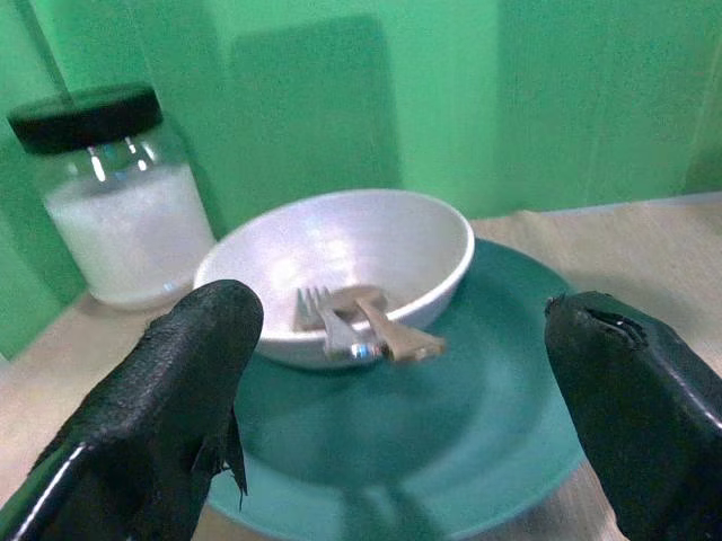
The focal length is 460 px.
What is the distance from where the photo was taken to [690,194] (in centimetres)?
41.7

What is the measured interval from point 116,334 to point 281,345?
19.5 cm

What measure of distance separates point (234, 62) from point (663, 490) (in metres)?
0.386

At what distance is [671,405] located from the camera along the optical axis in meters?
0.063

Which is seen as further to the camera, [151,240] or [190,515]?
[151,240]

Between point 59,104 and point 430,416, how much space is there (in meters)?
0.333

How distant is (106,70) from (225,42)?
0.328ft

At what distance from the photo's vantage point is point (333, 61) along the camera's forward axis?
362 mm

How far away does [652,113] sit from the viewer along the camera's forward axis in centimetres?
37.9

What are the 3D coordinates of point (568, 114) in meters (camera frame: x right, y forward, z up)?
(0.168, 0.379, 0.130)

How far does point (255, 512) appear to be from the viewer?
0.180 m

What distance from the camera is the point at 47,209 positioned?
319mm

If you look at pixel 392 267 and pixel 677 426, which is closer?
pixel 677 426

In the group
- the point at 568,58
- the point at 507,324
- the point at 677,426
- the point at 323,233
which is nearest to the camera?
the point at 677,426

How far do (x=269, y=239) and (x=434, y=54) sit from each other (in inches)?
7.73

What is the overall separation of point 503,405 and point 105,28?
38.9cm

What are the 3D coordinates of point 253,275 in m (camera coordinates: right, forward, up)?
(-0.070, 0.291, -0.003)

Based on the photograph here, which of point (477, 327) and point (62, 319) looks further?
point (62, 319)

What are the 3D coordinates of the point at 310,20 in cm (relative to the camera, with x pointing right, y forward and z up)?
(-4.1, 34.8, 19.0)

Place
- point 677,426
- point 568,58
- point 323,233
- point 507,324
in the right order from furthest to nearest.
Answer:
point 568,58 > point 323,233 > point 507,324 > point 677,426

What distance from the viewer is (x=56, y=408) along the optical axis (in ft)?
0.918

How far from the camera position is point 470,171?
0.406 meters

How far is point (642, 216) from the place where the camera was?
39.8 cm
